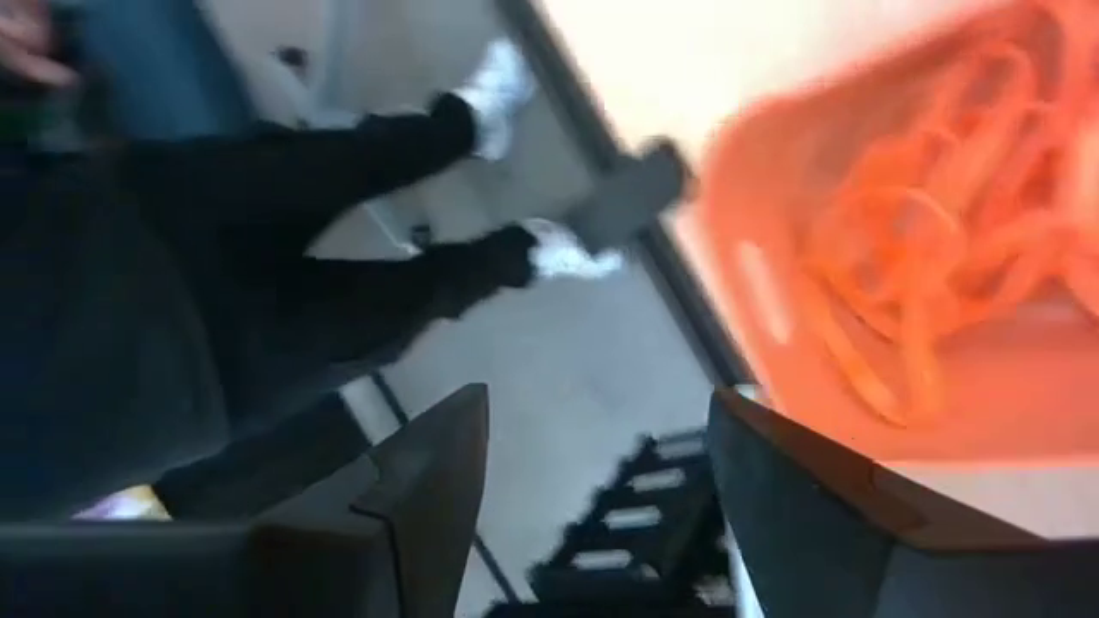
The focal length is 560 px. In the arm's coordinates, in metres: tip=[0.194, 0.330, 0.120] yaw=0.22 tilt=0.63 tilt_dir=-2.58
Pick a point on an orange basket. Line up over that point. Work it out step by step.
Orange basket: pixel (1020, 361)
Where the gripper would land: (727, 274)
Gap right in the image ≈ 0.076 m
Gap up in the image ≈ -0.019 m
Image right, in the arm's axes = (cos(yaw), sin(yaw)) = (cos(0.22), sin(0.22)) = (0.976, 0.218)
Image up, in the arm's axes = (-sin(yaw), cos(yaw)) = (-0.218, 0.976)
Move = gap right * image right + gap up * image up = 0.076 * (0.976, 0.218) + (-0.019) * (-0.218, 0.976) = (0.078, -0.002) m
Target = tip + move = (0.194, 0.330) + (0.078, -0.002) = (0.272, 0.328) m
Length of the move = sqrt(0.078^2 + (-0.002)^2) = 0.078 m
Lined up before the move (within 0.02 m)? 0.078 >= 0.02, so no
